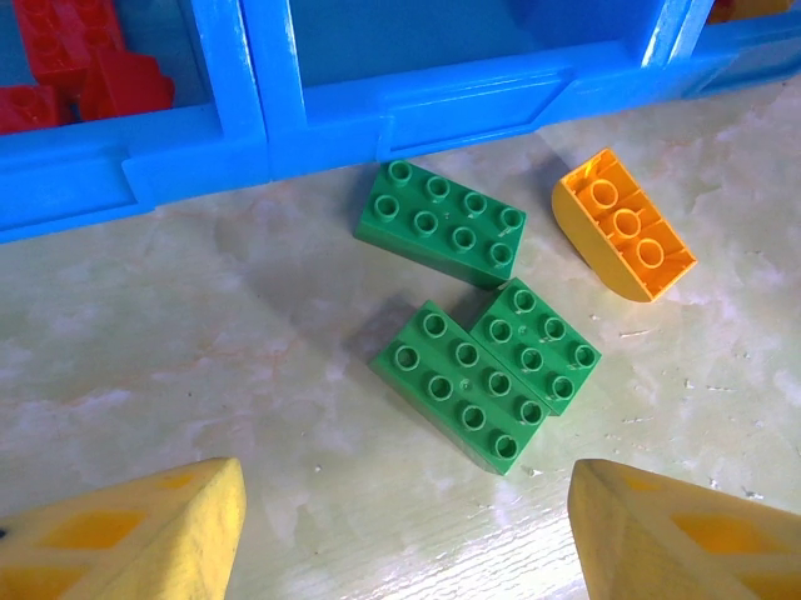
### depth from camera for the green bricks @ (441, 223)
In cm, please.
The camera's distance to the green bricks @ (441, 223) comes out to 19.4 cm.

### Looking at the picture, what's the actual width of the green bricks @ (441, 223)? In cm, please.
For the green bricks @ (441, 223), the width is 3.5 cm.

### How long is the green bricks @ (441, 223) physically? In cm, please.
The length of the green bricks @ (441, 223) is about 6.2 cm.

